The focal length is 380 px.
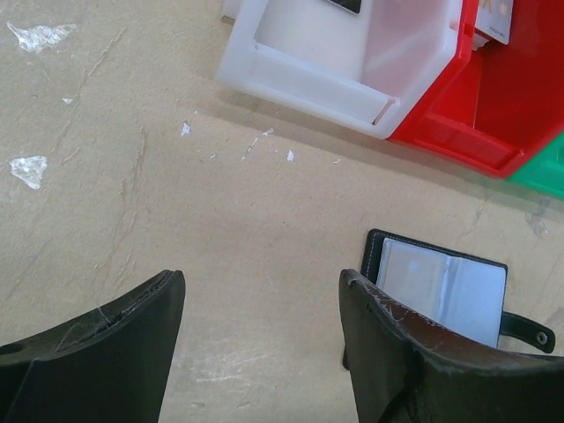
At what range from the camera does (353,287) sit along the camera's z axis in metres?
0.12

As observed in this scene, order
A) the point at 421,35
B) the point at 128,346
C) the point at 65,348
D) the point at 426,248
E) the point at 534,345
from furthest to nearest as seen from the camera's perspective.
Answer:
the point at 534,345
the point at 426,248
the point at 421,35
the point at 128,346
the point at 65,348

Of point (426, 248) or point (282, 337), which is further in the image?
point (426, 248)

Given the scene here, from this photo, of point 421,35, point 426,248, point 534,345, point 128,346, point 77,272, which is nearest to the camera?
point 128,346

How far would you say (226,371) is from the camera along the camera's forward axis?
9.32 inches

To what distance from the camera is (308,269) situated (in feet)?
0.86

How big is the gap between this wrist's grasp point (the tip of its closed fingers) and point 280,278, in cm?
10.6

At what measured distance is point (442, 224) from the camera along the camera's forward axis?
0.31 meters

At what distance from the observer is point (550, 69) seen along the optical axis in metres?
0.28

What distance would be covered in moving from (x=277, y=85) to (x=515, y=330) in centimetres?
30.8

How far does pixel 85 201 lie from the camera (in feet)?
0.67

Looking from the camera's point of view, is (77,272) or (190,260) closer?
(77,272)

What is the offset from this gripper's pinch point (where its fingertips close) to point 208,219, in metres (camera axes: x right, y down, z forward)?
(-0.037, -0.021, 0.085)

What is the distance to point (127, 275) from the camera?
0.699ft

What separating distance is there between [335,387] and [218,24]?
25.8 centimetres

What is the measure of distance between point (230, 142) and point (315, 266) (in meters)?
0.10

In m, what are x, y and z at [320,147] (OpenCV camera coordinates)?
(0.027, -0.045, 0.266)

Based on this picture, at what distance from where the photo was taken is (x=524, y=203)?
0.36m

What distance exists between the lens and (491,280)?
0.32 m

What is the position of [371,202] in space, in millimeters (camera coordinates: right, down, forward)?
(67, -7, 284)

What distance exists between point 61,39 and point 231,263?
157 mm

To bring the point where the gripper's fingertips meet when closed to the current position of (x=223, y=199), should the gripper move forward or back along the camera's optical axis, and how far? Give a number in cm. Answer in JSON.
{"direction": "forward", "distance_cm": 8.9}

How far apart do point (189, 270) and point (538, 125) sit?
0.879ft

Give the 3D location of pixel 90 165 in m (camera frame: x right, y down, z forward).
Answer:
(-0.105, -0.025, 0.206)

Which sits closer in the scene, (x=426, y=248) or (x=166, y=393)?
(x=166, y=393)

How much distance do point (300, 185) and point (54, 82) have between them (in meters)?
0.15

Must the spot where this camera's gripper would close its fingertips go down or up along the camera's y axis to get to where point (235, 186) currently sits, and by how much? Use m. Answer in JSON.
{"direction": "up", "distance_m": 0.042}
